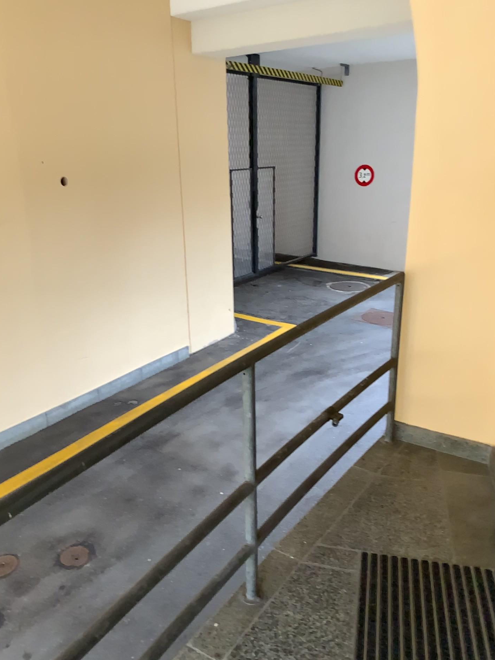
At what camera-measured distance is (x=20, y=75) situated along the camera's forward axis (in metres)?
4.50

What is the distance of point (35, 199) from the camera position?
4.80m

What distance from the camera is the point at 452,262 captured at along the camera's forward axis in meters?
2.67

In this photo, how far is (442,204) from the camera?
103 inches

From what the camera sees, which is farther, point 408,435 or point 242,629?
point 408,435

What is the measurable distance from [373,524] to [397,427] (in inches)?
33.5

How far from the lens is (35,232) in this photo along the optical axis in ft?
15.9

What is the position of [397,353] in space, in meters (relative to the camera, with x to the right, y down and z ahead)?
(0.80, 0.13, 2.96)

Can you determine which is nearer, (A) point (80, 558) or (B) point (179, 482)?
(A) point (80, 558)

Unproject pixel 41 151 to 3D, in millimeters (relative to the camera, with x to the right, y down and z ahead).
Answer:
(-1785, -1539, 4776)

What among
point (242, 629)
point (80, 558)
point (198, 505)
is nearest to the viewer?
point (242, 629)

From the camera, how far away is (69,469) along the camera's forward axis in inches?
45.3

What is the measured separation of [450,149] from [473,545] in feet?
5.63

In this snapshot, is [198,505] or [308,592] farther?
[198,505]

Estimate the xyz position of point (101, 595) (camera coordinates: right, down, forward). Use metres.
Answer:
(-0.83, 1.51, 3.17)

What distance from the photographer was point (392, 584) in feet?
6.73

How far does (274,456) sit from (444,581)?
0.80m

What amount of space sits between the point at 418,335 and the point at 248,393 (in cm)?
137

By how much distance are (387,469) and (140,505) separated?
195cm

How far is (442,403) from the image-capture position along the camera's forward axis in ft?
9.60

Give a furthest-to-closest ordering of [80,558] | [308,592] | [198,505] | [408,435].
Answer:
[198,505] > [80,558] > [408,435] > [308,592]

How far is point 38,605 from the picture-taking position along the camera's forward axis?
3.14 meters

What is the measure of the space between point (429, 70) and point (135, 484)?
130 inches
